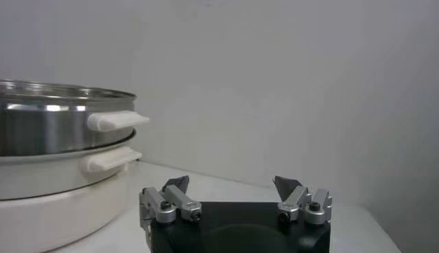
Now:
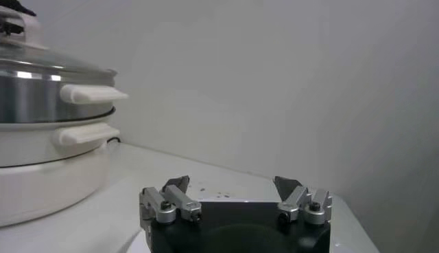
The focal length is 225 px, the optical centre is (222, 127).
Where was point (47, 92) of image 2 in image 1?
[74, 122]
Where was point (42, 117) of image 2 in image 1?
[70, 146]
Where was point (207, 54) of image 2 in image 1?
[220, 70]
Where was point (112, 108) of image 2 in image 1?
[133, 130]
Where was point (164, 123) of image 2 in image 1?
[181, 140]
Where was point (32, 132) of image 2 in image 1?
[61, 161]
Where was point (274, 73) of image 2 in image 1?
[288, 84]
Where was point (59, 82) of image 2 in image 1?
[85, 112]
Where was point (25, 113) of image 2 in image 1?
[54, 144]
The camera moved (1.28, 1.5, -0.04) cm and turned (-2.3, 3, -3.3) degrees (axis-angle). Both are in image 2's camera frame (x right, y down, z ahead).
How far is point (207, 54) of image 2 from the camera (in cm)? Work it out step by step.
Match in image 1: (220, 70)
Lens distortion: small
Corrected for the turn = (220, 70) rotated by (2.3, -3, 3.3) degrees = (212, 60)
Disparity in y = 60 − 54 = 6 px, too small to triangulate
Depth ≈ 59.5 cm
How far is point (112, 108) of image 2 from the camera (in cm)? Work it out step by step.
Match in image 1: (133, 130)
Lens distortion: small
Corrected for the turn = (133, 130) rotated by (2.3, -3, 3.3) degrees = (119, 115)
Disparity in x = 119 − 112 = 7 px, too small to triangulate
Depth ≈ 41.7 cm
